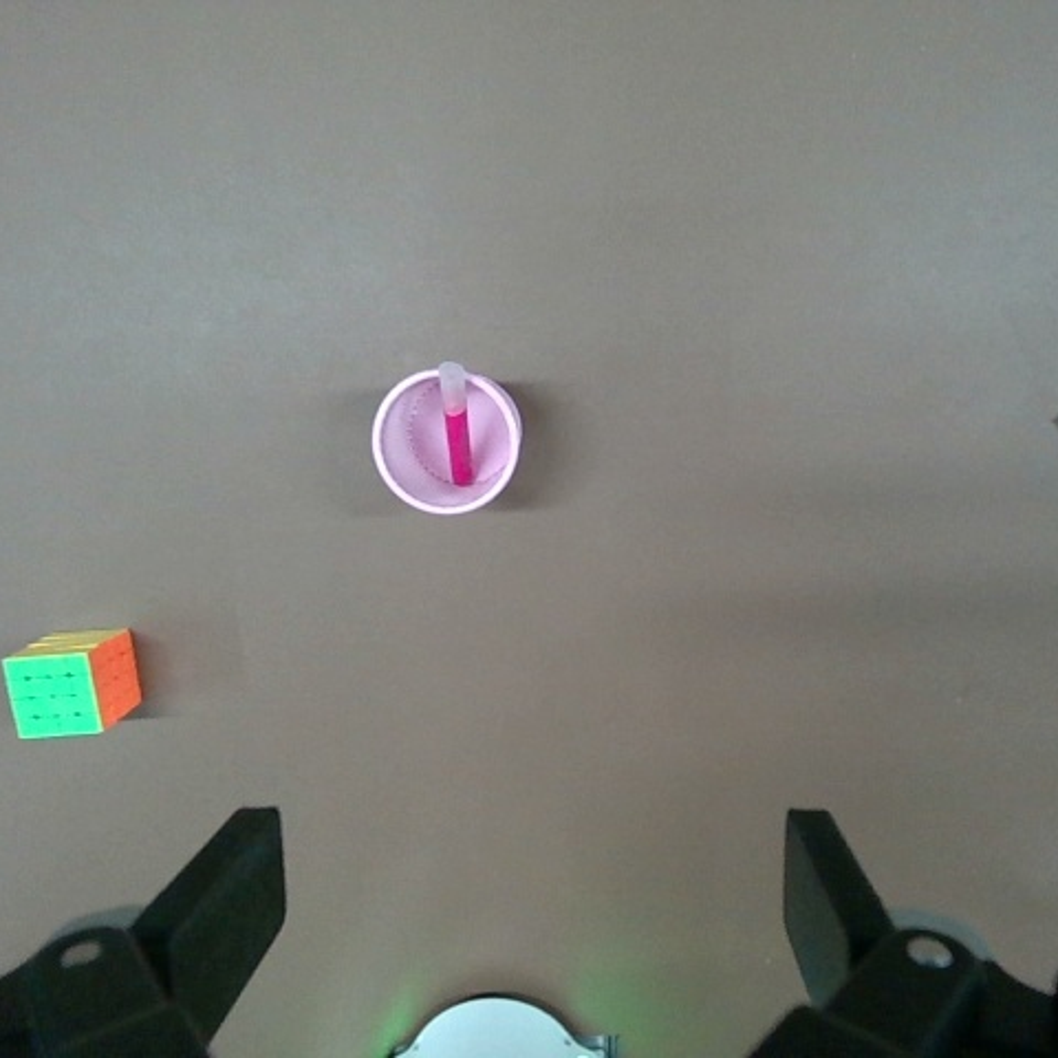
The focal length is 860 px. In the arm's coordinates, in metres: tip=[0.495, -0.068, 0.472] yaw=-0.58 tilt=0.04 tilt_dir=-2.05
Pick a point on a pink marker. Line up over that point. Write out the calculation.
Pink marker: pixel (452, 375)
Going straight down, the gripper lands at: (573, 542)
Error right in the image: about -0.068 m
Error up in the image: about 0.116 m
Image right, in the arm's axes = (cos(yaw), sin(yaw)) = (cos(-0.58), sin(-0.58)) = (0.836, -0.548)
Image up, in the arm's axes = (-sin(yaw), cos(yaw)) = (0.548, 0.836)
Move = error right * image right + error up * image up = -0.068 * (0.836, -0.548) + 0.116 * (0.548, 0.836) = (0.007, 0.134) m
New position = tip + move = (0.495, -0.068) + (0.007, 0.134) = (0.502, 0.066) m
Length of the move = sqrt(0.007^2 + 0.134^2) = 0.134 m
Lined up already (within 0.02 m)? 0.134 >= 0.02, so no
